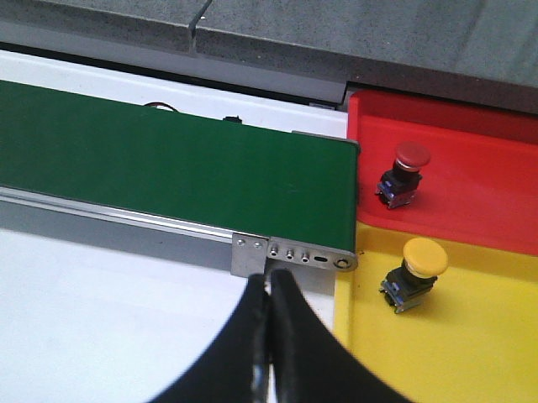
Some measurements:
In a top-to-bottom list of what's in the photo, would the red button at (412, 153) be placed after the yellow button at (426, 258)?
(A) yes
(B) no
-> B
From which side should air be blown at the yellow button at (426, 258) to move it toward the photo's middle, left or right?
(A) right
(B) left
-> A
